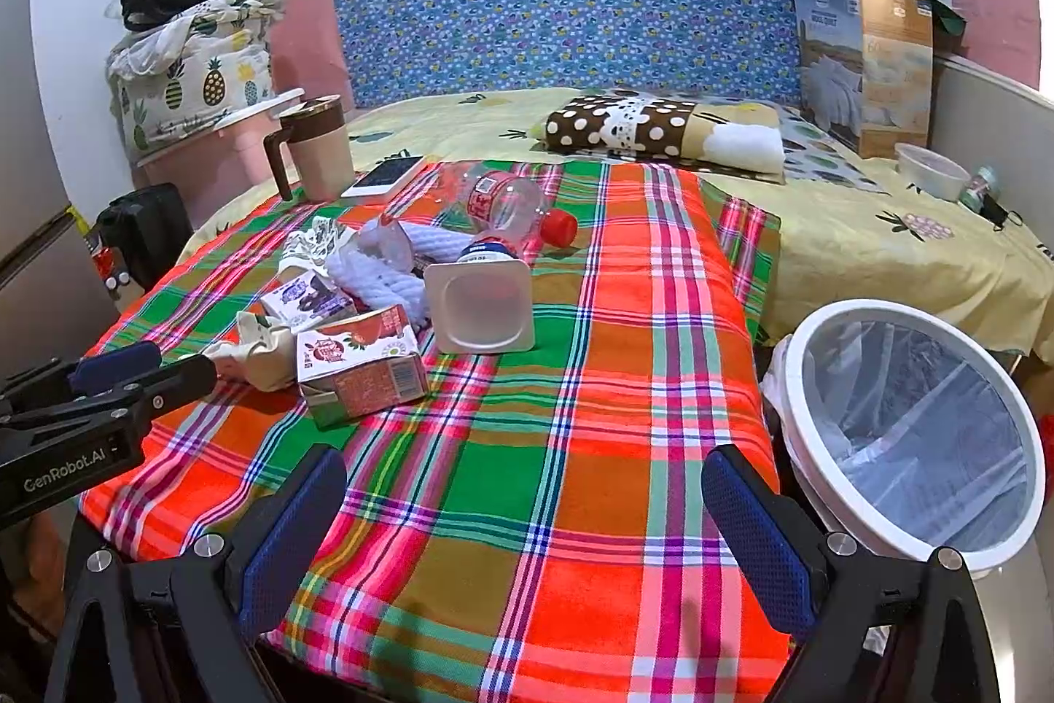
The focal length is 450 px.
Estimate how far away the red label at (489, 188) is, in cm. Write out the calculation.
True size: about 4.8 cm
Edge pixels: (472, 217), (501, 171)
Size in the image = sqrt((501 - 472)^2 + (217 - 171)^2) = 54 px
Depth = focal length * true size / size in the image = 450 * 4.8 / 54 = 40.0 cm
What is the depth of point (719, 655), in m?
0.125
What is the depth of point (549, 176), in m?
0.487
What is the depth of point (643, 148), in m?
0.779
